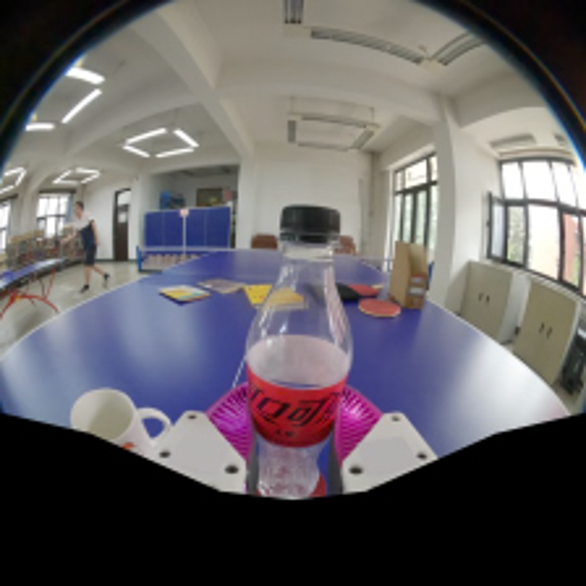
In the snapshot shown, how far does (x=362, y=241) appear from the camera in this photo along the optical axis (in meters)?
6.478

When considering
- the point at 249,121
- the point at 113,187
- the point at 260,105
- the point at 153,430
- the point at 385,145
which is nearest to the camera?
the point at 153,430

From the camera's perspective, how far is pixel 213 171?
698.9 centimetres

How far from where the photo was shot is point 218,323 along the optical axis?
2.029 feet

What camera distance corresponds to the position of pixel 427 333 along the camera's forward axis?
598 mm

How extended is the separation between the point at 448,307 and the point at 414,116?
302.0 cm

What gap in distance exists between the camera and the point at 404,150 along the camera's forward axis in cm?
406.1

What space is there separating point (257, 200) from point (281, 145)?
1.810 m

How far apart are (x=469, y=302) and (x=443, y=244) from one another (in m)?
0.949

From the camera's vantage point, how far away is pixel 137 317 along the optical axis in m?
0.589

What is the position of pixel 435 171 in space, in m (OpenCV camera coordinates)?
(2.915, -2.479, 3.499)

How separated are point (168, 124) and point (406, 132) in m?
5.387

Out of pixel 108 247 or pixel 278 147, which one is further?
pixel 108 247

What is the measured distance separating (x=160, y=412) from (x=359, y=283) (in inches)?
41.34

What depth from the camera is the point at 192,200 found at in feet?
24.054

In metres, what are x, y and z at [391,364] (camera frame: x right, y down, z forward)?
(0.209, 0.156, 0.442)

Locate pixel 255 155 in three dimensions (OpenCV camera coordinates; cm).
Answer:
(-108.9, -388.9, 562.1)

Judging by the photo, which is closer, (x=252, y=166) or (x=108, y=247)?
(x=252, y=166)

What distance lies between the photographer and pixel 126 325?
0.524 meters

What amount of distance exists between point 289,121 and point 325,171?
2620 mm

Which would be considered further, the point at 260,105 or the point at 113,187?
the point at 113,187

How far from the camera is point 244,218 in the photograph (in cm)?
582.0

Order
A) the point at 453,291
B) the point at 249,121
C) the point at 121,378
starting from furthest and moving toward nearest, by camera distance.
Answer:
the point at 249,121 → the point at 453,291 → the point at 121,378
